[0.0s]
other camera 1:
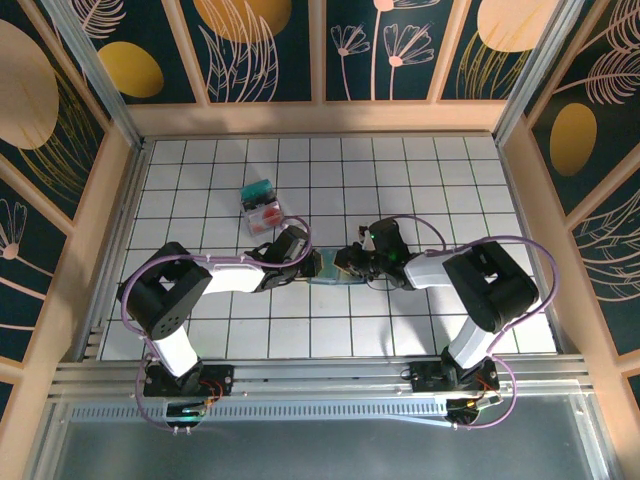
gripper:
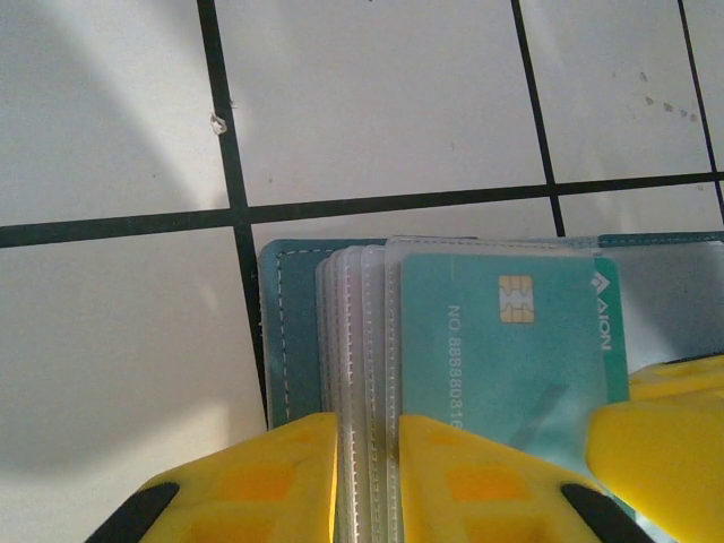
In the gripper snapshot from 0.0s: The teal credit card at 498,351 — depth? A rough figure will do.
~101mm.
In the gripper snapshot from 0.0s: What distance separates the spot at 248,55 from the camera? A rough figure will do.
~104mm.
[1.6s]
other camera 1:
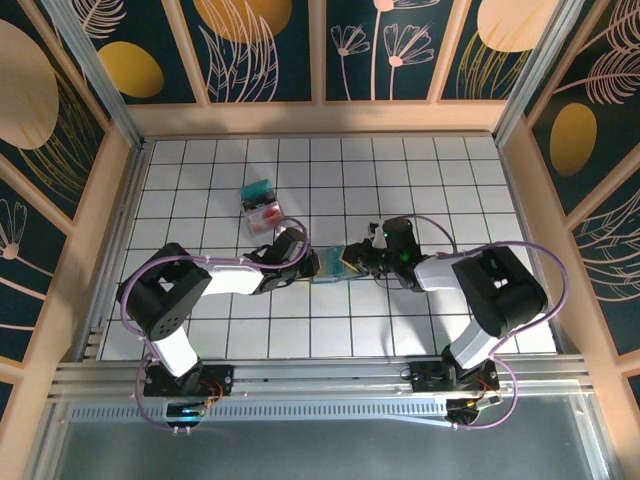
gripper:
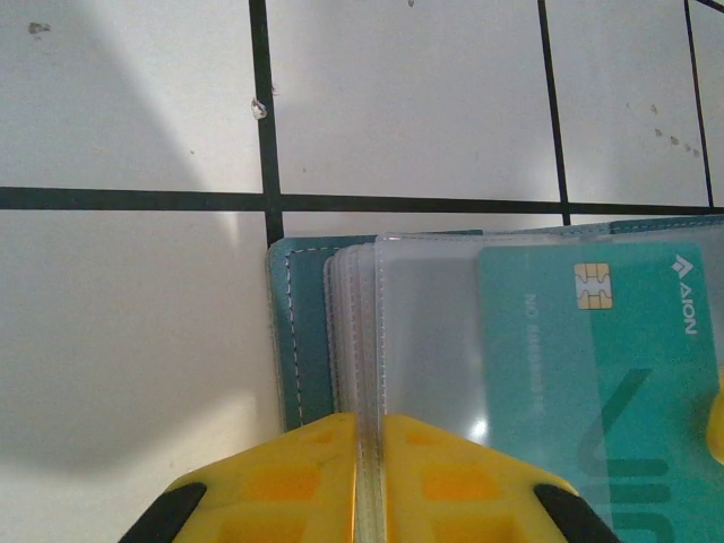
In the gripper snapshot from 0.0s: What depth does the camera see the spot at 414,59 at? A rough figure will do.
~125mm.
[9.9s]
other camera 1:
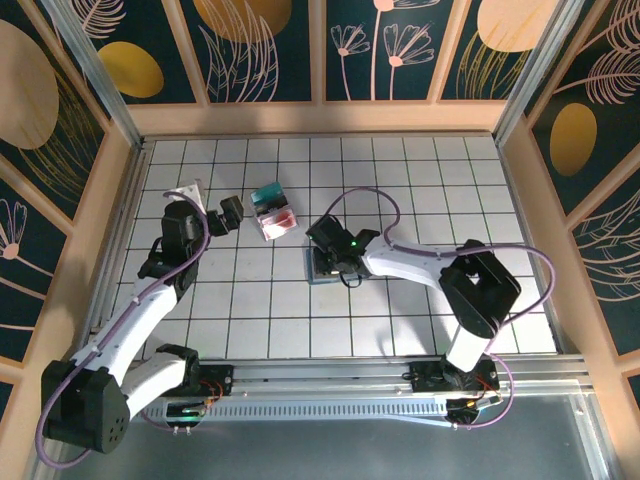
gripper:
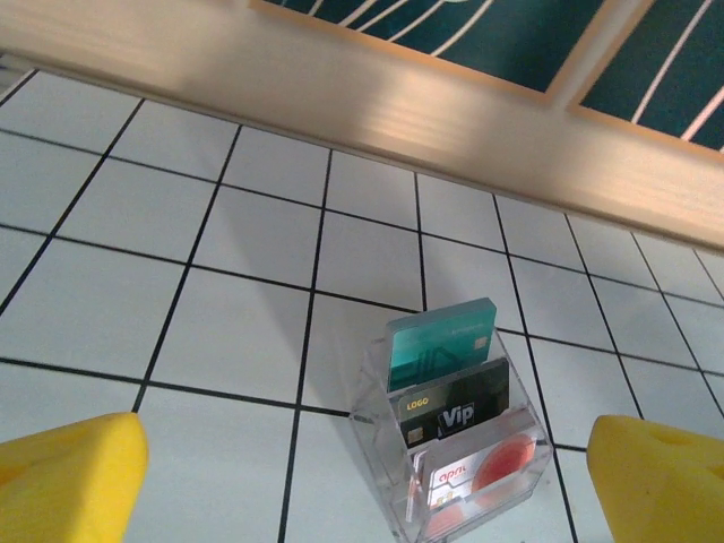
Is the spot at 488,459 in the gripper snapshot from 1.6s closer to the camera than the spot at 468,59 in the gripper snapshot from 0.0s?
Yep.
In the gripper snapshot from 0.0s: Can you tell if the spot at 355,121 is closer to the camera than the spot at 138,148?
Nope.
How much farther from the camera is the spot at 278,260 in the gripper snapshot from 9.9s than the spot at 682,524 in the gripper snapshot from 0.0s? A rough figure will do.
297mm.
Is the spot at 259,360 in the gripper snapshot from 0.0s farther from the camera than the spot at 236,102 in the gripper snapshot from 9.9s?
Nope.
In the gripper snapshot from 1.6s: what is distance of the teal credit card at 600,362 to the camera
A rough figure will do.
~104mm.
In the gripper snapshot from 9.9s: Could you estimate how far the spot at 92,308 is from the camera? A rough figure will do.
~305mm.
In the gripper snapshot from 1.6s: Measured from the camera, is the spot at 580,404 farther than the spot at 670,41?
Nope.
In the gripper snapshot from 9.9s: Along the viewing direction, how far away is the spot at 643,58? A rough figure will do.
~451mm.
